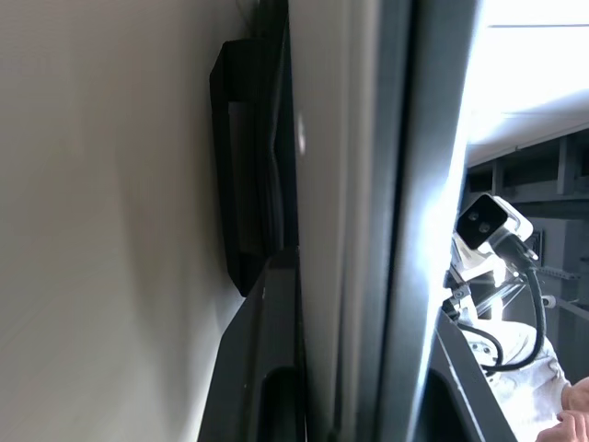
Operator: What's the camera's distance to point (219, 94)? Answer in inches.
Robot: 7.6 in
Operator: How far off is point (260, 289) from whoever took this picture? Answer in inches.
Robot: 2.8 in
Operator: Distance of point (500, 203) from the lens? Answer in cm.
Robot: 29.7 cm
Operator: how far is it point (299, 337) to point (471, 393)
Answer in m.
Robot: 0.030 m
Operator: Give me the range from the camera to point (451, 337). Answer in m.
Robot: 0.069 m
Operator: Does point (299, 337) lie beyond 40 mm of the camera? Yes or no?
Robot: yes
